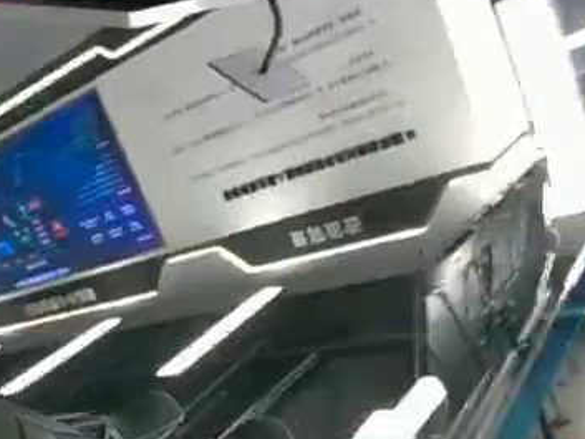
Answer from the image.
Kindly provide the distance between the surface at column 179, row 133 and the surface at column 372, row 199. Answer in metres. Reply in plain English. The distance from the surface at column 179, row 133 to the surface at column 372, row 199 is 1.53 metres.
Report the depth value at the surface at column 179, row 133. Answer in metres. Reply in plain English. Along the camera's viewing axis, the surface at column 179, row 133 is 5.48 metres out.
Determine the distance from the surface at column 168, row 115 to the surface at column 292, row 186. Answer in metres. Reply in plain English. Between the surface at column 168, row 115 and the surface at column 292, row 186, the distance is 1.08 metres.
